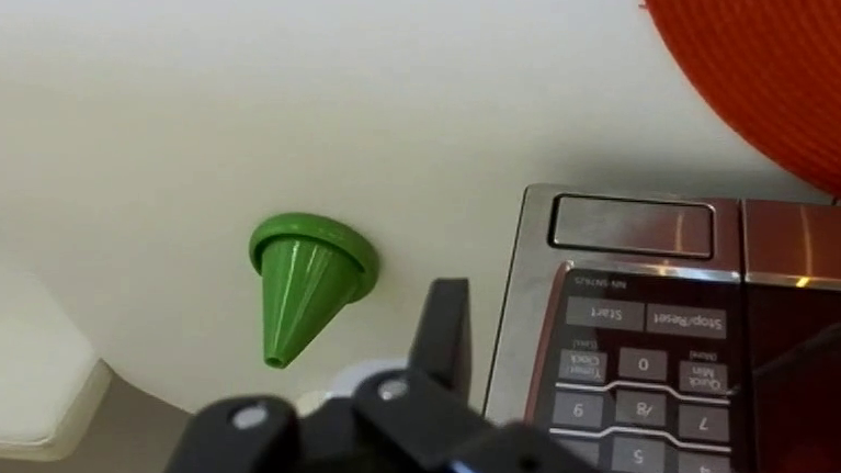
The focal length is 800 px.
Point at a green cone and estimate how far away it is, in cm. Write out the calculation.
Position in the image: (310, 256)
Opposite edges: (262, 294), (376, 278)
Apparent size = sqrt((376 - 262)^2 + (294 - 278)^2) = 115 px
Physical size: about 5.9 cm
Depth = focal length * physical size / apparent size = 800 * 5.9 / 115 = 41.0 cm
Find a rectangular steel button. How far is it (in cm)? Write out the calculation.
Position in the image: (603, 223)
Opposite edges: (555, 221), (711, 232)
Apparent size = sqrt((711 - 555)^2 + (232 - 221)^2) = 156 px
Physical size: about 6.1 cm
Depth = focal length * physical size / apparent size = 800 * 6.1 / 156 = 31.3 cm
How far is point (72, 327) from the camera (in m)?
0.575
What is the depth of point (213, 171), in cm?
40.1
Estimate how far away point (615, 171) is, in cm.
36.3
